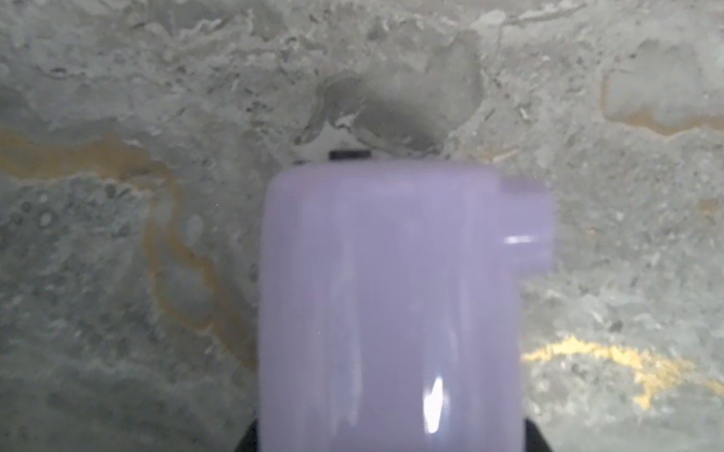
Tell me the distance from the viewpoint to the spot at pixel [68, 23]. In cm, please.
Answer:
The camera is 10 cm from the spot at pixel [68, 23].
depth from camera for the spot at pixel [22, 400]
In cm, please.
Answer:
The depth is 10 cm.
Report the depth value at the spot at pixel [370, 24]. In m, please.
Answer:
Its depth is about 0.10 m.
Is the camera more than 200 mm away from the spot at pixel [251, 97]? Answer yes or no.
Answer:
no
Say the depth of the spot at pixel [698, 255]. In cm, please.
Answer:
Approximately 11 cm.
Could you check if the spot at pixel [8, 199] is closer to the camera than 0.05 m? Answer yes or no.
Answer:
no
